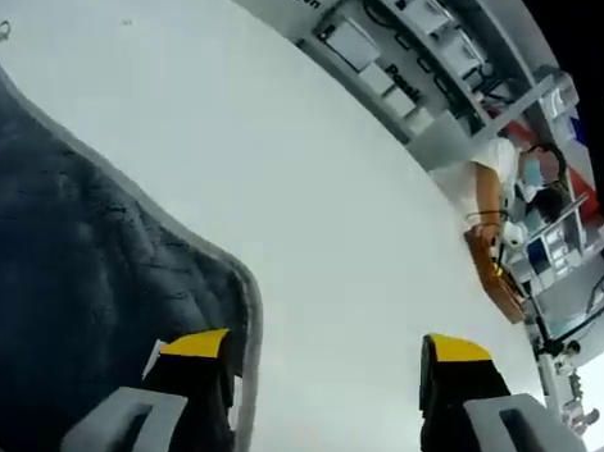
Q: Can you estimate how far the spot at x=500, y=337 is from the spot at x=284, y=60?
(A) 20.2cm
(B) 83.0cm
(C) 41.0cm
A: B
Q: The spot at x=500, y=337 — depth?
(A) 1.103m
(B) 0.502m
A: B
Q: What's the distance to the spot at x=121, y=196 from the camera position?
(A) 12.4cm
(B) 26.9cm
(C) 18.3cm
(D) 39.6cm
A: A
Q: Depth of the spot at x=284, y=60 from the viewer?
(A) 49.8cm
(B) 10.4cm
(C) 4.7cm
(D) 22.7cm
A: A
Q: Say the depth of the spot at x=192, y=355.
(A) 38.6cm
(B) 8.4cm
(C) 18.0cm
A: B
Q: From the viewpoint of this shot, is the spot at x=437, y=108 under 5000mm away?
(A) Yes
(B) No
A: A
